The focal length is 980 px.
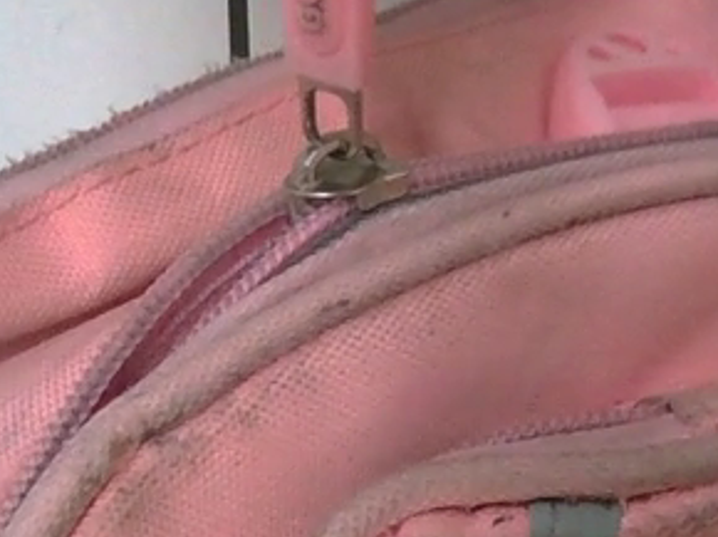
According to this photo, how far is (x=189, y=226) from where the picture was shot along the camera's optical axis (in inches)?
4.81

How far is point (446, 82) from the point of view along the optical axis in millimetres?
142

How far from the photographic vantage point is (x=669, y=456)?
99 millimetres

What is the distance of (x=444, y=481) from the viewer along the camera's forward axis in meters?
0.09

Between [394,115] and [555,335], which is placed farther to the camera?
[394,115]

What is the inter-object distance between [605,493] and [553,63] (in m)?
0.08

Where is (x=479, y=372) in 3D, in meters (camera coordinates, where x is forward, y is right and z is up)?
(0.110, 0.014, -0.012)

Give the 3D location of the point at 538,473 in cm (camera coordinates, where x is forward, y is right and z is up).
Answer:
(9.4, 1.8, -2.0)

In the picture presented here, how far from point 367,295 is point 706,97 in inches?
2.93

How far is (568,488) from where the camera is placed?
0.10 meters

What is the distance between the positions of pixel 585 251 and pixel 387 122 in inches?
1.36

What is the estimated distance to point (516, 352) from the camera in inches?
4.42

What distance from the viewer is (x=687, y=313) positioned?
0.12 metres

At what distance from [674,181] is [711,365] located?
2.5 cm

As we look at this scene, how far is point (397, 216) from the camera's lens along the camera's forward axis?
112mm

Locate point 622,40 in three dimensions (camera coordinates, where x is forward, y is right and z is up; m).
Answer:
(0.155, 0.040, 0.034)

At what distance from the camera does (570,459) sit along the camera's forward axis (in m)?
0.10

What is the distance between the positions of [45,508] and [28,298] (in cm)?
3.2
